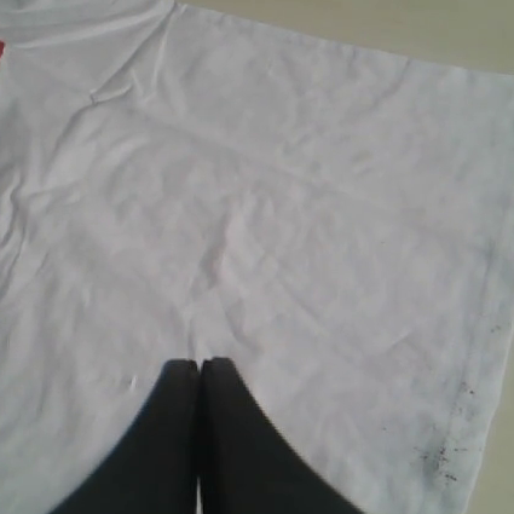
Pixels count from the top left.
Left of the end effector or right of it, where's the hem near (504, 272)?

right

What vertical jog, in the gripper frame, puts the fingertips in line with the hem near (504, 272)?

Down: 7.2 cm

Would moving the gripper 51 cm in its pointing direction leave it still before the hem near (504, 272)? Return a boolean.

False

